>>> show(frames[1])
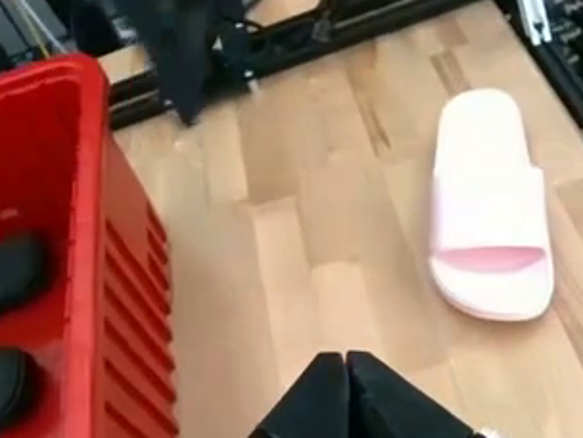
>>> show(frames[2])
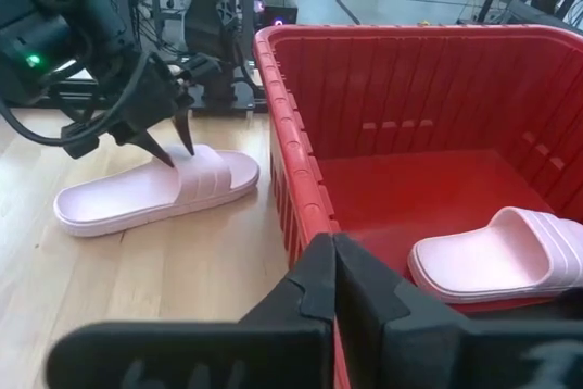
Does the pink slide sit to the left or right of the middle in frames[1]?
Right
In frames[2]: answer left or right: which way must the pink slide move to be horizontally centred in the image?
Right
